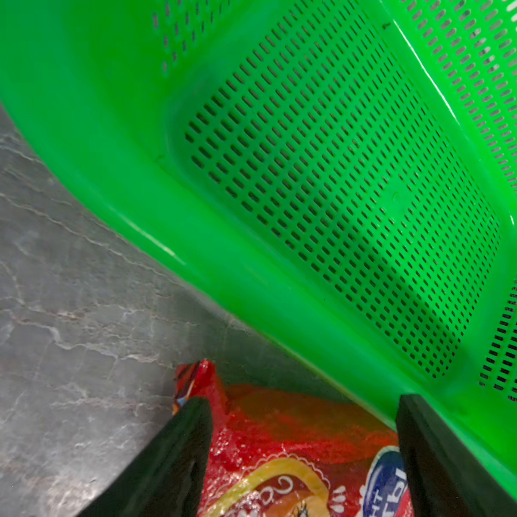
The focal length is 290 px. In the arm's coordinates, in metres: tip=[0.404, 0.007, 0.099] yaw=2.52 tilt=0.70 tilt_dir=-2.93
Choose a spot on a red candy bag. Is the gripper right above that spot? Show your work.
Red candy bag: at (302, 456)
Going straight down, the gripper lands at: (227, 347)
Gap right in the image ≈ 0.027 m
Gap up in the image ≈ -0.046 m
Image right, in the arm's axes = (cos(yaw), sin(yaw)) = (cos(2.52), sin(2.52)) = (-0.813, 0.582)
Image up, in the arm's axes = (-sin(yaw), cos(yaw)) = (-0.582, -0.813)
Move = gap right × image right + gap up × image up = 0.027 × (-0.813, 0.582) + (-0.046) × (-0.582, -0.813) = (0.005, 0.053) m
New position = tip + move = (0.404, 0.007) + (0.005, 0.053) = (0.409, 0.060) m
Distance to move = √(0.005² + 0.053²) = 0.053 m
Lined up (within 0.02 m)? 0.053 ≥ 0.02, so no
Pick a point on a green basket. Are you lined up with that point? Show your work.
Green basket: at (380, 169)
Going straight down, the gripper lands at: (227, 347)
Gap right in the image ≈ 0.110 m
Gap up in the image ≈ 0.111 m
Image right, in the arm's axes = (cos(yaw), sin(yaw)) = (cos(2.52), sin(2.52)) = (-0.813, 0.582)
Image up, in the arm's axes = (-sin(yaw), cos(yaw)) = (-0.582, -0.813)
Move = gap right × image right + gap up × image up = 0.110 × (-0.813, 0.582) + 0.111 × (-0.582, -0.813) = (-0.154, -0.026) m
New position = tip + move = (0.404, 0.007) + (-0.154, -0.026) = (0.250, -0.019) m
Distance to move = √((-0.154)² + (-0.026)²) = 0.156 m
Lined up (within 0.02 m)? 0.156 ≥ 0.02, so no
